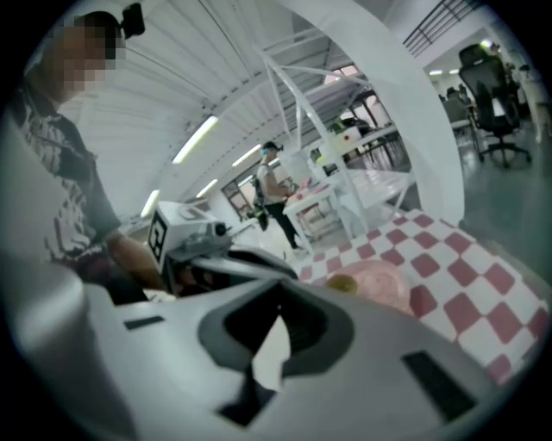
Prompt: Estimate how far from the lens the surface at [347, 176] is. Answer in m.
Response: Roughly 0.70m.

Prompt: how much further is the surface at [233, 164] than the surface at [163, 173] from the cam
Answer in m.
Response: Roughly 1.70m.

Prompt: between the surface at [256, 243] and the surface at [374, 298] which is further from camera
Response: The surface at [256, 243].

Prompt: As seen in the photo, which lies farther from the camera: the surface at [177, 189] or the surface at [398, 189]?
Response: The surface at [177, 189].

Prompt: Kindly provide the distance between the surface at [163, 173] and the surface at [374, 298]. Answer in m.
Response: Roughly 3.85m.

